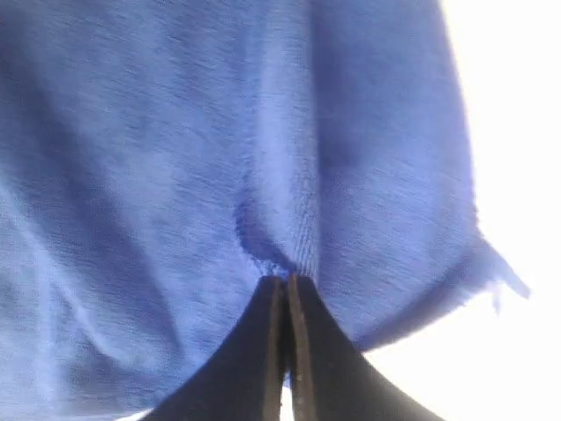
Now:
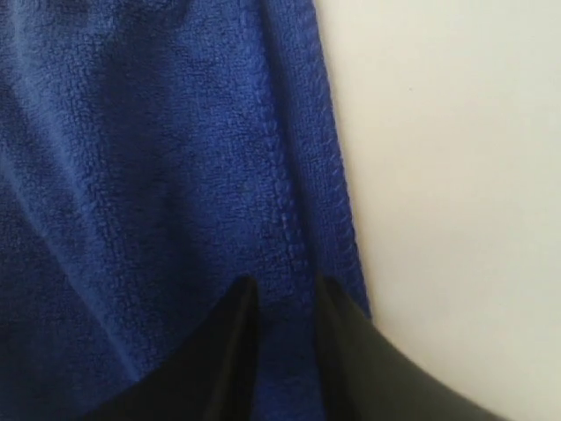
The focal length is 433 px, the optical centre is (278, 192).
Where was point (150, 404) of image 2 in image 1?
on the gripper
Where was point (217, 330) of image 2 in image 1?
on the gripper
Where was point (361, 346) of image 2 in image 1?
on the gripper
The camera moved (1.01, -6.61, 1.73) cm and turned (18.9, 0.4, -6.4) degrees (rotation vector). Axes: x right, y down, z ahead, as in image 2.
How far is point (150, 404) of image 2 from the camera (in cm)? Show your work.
In image 1: it moves with the camera, so can't triangulate
Estimated depth ≈ 6.4 cm
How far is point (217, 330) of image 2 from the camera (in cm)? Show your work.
In image 1: it moves with the camera, so can't triangulate
Estimated depth ≈ 9.9 cm
